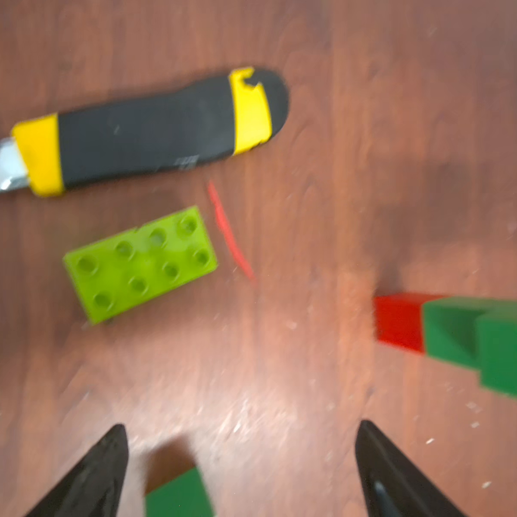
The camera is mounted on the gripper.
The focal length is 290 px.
Only counting the approach direction, the black-and-yellow utility knife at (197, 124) is forward of the fingertip plane by ten centimetres.
Along the tool axis, the red scrap at (223, 225) sits beyond the tool tip by ten centimetres.
Only counting the approach direction, the lime brick at (129, 268) is forward of the fingertip plane by six centimetres.
On the wrist cam picture, the black-and-yellow utility knife is away from where the fingers aim, vertically, by eight centimetres up.
In this camera frame, the fingers aim at the red scrap at (223, 225) once they move up.
Compared with the jaws, the lime brick at (129, 268) is off to the left.
Measured against the claw, the red scrap at (223, 225) lies left.
